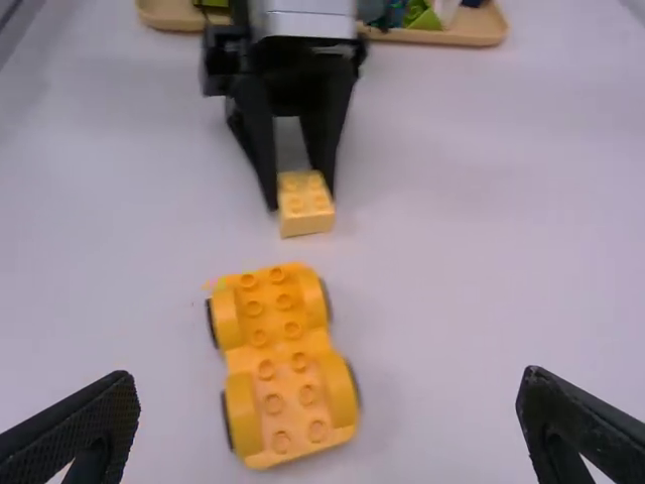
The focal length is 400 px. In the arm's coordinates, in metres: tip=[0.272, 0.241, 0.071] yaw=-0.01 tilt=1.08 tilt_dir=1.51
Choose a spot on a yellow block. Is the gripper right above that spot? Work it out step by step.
Yellow block: at (304, 205)
Where the gripper would land: (306, 451)
Error right in the image ≈ -0.005 m
Error up in the image ≈ 0.136 m
Image right, in the arm's axes = (cos(yaw), sin(yaw)) = (cos(-0.01), sin(-0.01)) = (1.000, -0.010)
Image up, in the arm's axes = (-sin(yaw), cos(yaw)) = (0.010, 1.000)
Move = error right * image right + error up * image up = -0.005 * (1.000, -0.010) + 0.136 * (0.010, 1.000) = (-0.004, 0.136) m
Target = tip + move = (0.272, 0.241) + (-0.004, 0.136) = (0.268, 0.377) m
Distance to move = sqrt((-0.004)^2 + 0.136^2) = 0.136 m
Lined up (within 0.02 m)? 0.136 >= 0.02, so no
